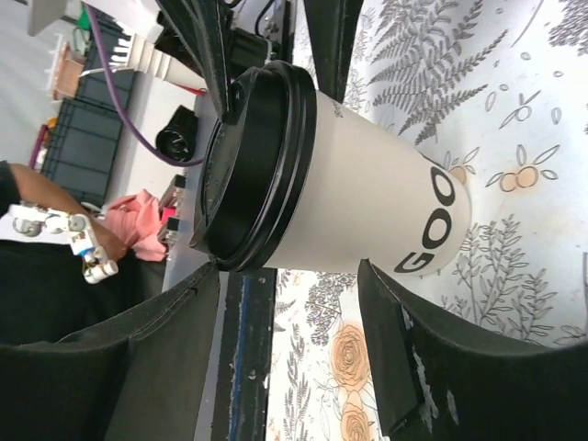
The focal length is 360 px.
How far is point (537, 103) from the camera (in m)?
0.160
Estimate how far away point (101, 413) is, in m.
0.060
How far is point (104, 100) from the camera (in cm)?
226.6
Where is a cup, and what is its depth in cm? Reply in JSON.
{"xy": [309, 187], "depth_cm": 12.1}
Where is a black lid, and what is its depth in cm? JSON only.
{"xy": [260, 153], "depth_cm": 11.5}
